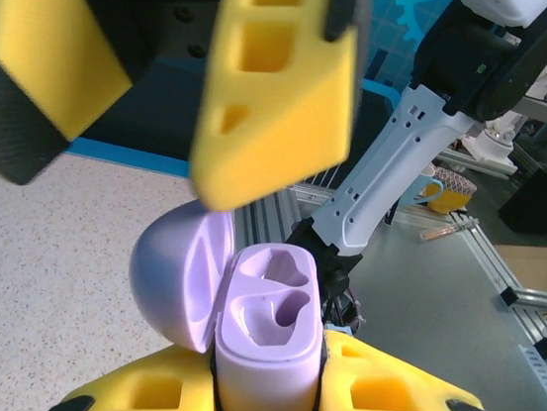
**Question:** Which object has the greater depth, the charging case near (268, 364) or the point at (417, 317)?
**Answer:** the point at (417, 317)

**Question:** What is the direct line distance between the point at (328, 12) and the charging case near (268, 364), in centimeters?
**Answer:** 6.2 cm

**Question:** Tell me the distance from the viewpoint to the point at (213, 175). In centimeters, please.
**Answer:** 7.1 cm

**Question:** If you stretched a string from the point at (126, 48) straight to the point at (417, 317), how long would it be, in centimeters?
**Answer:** 63.1 cm

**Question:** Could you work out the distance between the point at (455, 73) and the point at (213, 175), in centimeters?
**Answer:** 35.4 cm

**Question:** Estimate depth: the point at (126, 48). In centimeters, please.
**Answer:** 12.6 cm

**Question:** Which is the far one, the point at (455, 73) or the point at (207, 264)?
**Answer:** the point at (455, 73)

